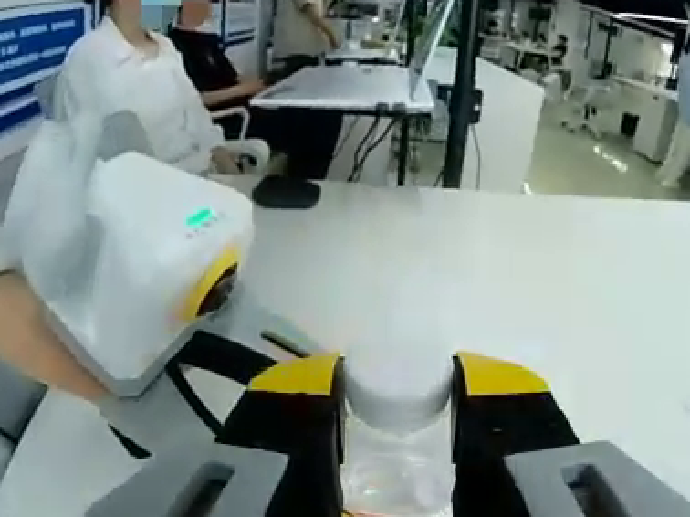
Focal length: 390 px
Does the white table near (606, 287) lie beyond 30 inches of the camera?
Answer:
No.
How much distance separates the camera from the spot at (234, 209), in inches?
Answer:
4.4 inches.
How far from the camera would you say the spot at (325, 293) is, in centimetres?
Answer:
39.4 centimetres.
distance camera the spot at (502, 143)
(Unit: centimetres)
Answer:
189.3 centimetres.
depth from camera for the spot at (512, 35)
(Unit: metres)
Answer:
4.215 metres.
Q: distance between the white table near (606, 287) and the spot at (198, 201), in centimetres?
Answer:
45.6 centimetres.
